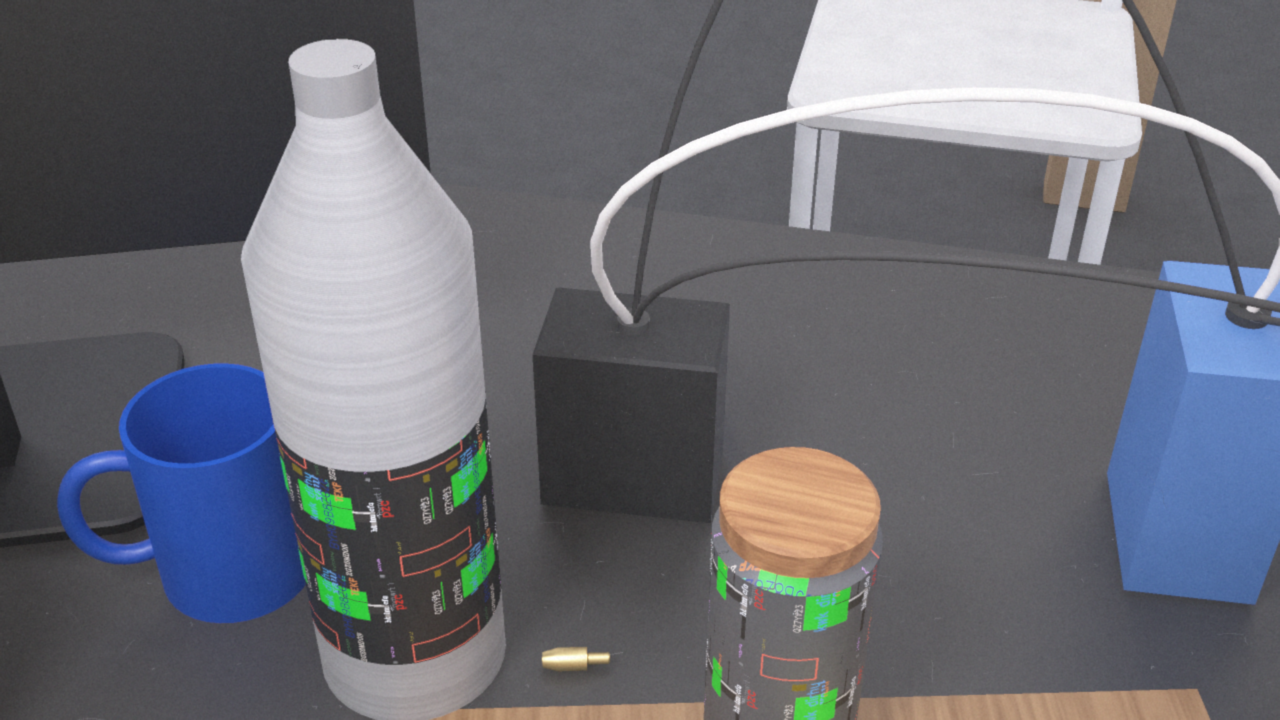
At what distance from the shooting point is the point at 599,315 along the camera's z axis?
74.3cm

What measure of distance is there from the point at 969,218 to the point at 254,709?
200.4cm

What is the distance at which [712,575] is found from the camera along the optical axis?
0.59 metres

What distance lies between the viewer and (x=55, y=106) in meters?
0.70

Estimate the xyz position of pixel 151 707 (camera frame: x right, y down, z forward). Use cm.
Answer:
(-22.6, 16.1, 67.7)

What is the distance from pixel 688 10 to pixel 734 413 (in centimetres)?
243.7

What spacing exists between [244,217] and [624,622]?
11.23 inches

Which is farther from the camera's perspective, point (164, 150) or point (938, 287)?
point (938, 287)

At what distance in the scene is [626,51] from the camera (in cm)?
299.5

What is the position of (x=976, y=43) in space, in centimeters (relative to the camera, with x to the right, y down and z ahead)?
(45.8, -43.0, 198.7)

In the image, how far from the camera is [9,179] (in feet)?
2.36

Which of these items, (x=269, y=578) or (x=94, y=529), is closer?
(x=269, y=578)

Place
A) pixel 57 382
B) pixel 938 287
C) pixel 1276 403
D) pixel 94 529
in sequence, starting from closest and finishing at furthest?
1. pixel 1276 403
2. pixel 94 529
3. pixel 57 382
4. pixel 938 287

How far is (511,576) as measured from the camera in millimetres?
743

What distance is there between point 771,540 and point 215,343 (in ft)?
1.54

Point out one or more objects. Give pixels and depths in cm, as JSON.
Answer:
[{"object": "bottle", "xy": [378, 399], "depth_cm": 55.4}, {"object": "jar", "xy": [791, 588], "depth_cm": 56.0}]

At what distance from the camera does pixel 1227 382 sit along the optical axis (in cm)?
64.8

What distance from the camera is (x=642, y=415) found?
73.3cm
